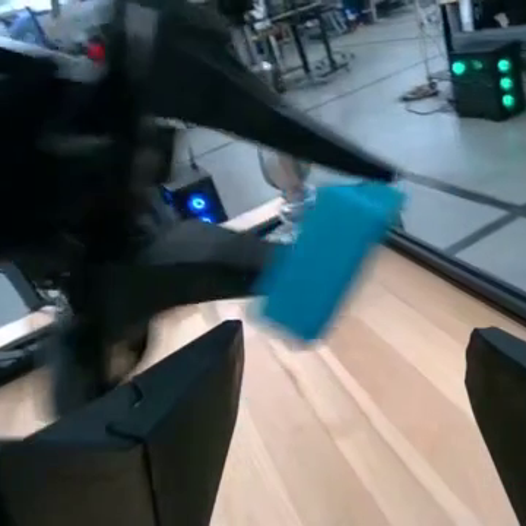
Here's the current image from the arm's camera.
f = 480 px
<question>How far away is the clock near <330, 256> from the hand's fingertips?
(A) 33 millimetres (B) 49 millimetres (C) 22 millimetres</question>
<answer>(C)</answer>
